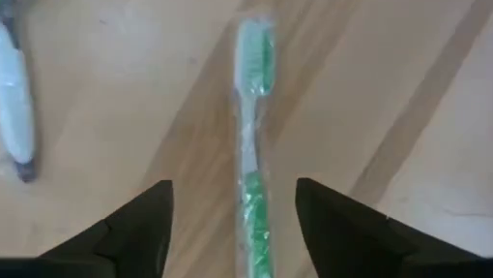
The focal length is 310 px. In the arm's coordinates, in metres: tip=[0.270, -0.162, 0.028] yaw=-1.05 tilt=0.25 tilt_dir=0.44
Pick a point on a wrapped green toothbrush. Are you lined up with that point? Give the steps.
Wrapped green toothbrush: pixel (251, 149)
Going straight down, the gripper lands at: (230, 166)
Gap right in the image ≈ 0.010 m
Gap up in the image ≈ 0.008 m
Image right, in the arm's axes = (cos(yaw), sin(yaw)) = (cos(-1.05), sin(-1.05)) = (0.498, -0.867)
Image up, in the arm's axes = (-sin(yaw), cos(yaw)) = (0.867, 0.498)
Move = gap right · image right + gap up · image up = 0.010 · (0.498, -0.867) + 0.008 · (0.867, 0.498) = (0.012, -0.005) m
New position = tip + move = (0.270, -0.162) + (0.012, -0.005) = (0.282, -0.167) m
Distance to move = √(0.012² + (-0.005)²) = 0.013 m
Lined up (within 0.02 m)? 0.013 < 0.02, so yes
